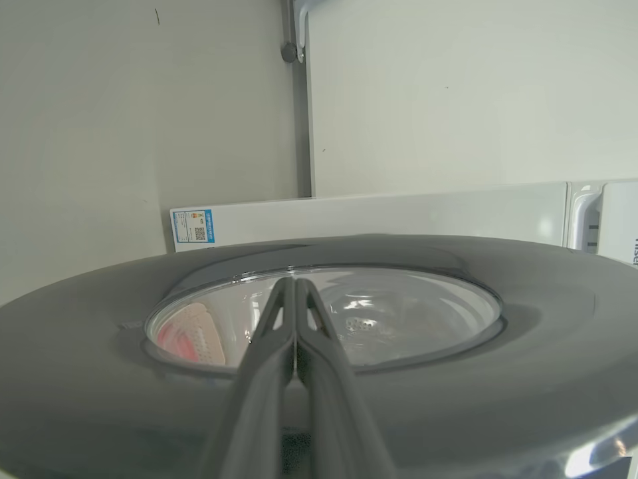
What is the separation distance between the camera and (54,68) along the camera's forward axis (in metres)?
0.46

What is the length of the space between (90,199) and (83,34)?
0.871 feet

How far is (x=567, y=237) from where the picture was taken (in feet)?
1.39

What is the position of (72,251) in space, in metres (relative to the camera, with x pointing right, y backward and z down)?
(-0.372, -0.464, 0.018)

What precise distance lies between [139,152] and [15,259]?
0.930 ft

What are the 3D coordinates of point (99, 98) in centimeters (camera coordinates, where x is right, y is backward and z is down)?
(-36.7, -52.4, -23.7)

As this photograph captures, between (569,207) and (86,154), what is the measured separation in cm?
69.5

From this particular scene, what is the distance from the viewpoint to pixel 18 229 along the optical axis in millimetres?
397

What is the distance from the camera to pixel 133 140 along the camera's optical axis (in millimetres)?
585

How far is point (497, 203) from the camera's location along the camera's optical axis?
0.43 metres

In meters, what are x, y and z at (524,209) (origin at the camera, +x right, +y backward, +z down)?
(0.260, -0.423, -0.037)

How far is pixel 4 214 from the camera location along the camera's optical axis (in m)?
0.38

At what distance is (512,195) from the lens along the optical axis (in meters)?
0.42

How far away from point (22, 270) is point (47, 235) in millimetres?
58

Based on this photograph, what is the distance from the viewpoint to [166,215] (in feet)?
2.11

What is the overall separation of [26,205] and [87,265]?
0.12 m

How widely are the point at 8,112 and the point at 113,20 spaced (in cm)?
26.9

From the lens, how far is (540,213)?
1.383ft
